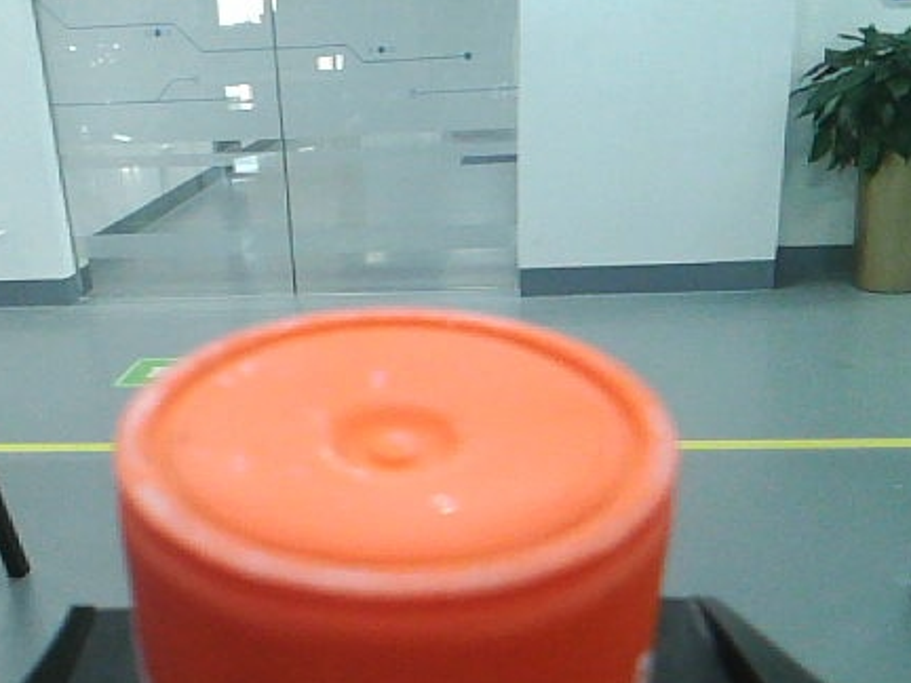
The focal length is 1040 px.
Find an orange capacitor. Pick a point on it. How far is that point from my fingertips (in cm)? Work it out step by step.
Where the fingertips would meet: at (381, 646), depth ≈ 12.0 cm
Orange capacitor: at (395, 515), depth ≈ 7.4 cm
Ahead = object depth − fingertip depth = 7.4 − 12.0 = -4.6 cm
Right of the fingertips ≈ 0.1 cm
Down from the fingertips ≈ -2.1 cm
Total distance = √(ahead² + right² + down²) = √((-4.6)² + 0.1² + (-2.1)²) = 5.1 cm
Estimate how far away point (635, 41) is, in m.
3.849
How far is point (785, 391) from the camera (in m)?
3.055
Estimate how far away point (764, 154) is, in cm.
392.9
